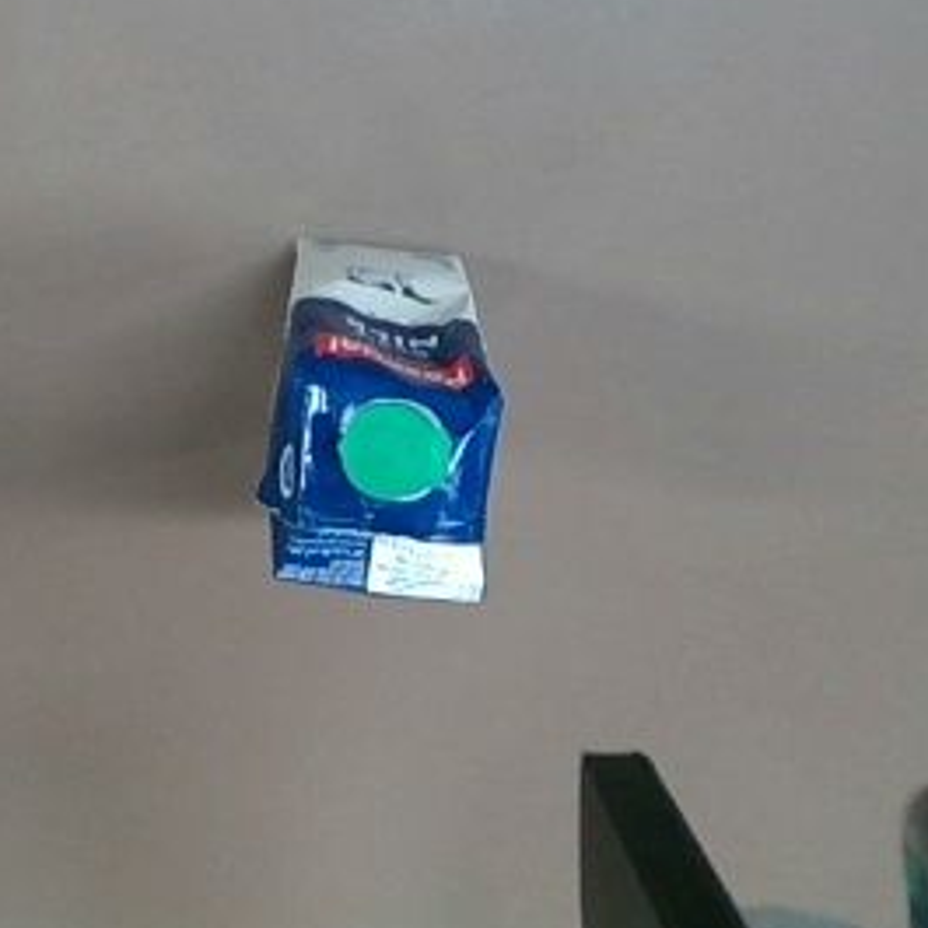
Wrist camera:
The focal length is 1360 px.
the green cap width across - 3.6 centimeters
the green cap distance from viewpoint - 43.2 centimeters
